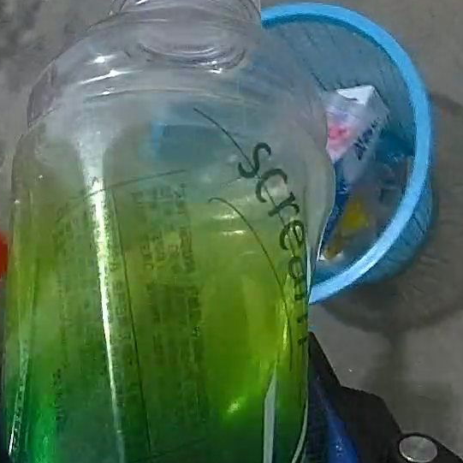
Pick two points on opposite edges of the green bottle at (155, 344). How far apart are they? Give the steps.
True size ≈ 5.6 cm
Opposite edges: (3, 336), (310, 353)
Size in the image = √((310 - 3)² + (353 - 336)²) = 307 px
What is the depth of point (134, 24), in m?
0.106
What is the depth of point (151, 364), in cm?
8.1
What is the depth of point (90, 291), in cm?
8.6
